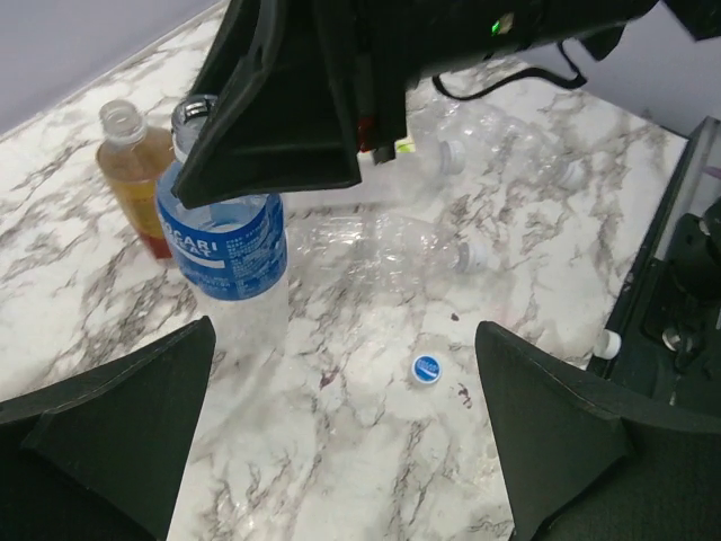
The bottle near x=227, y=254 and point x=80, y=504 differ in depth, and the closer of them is point x=80, y=504.
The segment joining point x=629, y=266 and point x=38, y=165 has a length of 71 cm.
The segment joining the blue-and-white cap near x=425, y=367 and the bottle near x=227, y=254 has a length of 26 cm.
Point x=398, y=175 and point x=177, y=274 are 29 cm apart.
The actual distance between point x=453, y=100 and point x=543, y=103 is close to 14 cm.
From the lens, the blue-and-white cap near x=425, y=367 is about 43 cm away.
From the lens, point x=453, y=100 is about 63 cm away.
